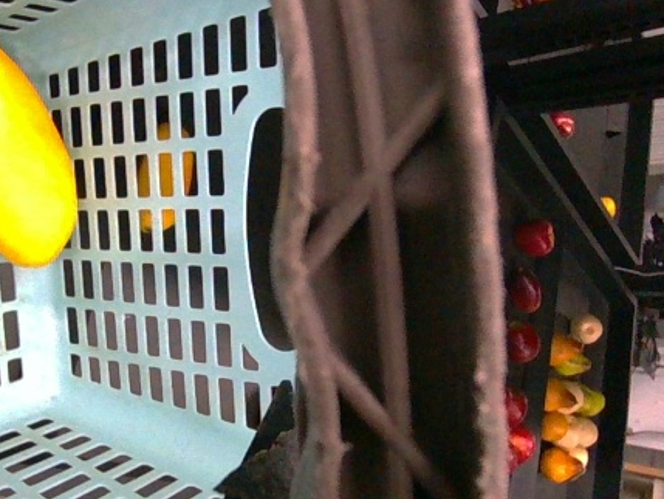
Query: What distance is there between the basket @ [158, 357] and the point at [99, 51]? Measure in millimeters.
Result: 151 mm
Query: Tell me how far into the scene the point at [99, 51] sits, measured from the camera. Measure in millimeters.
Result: 289 mm
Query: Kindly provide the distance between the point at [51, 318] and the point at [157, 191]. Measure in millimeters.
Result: 115 mm
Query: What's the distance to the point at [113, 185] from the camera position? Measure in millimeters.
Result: 299 mm
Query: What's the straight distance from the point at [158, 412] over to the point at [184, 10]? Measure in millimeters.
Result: 193 mm
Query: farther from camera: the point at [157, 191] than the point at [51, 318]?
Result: no
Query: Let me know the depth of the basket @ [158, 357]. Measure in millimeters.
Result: 302 mm
